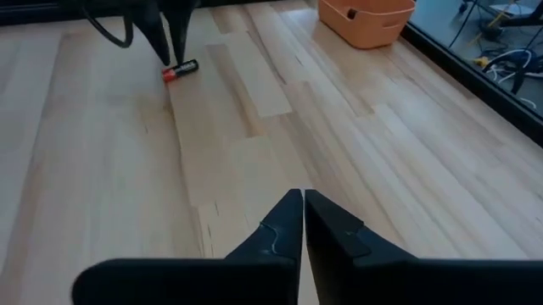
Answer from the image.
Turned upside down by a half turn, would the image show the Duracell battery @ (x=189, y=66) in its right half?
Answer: yes
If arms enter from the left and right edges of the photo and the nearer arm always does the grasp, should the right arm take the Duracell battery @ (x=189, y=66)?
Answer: no
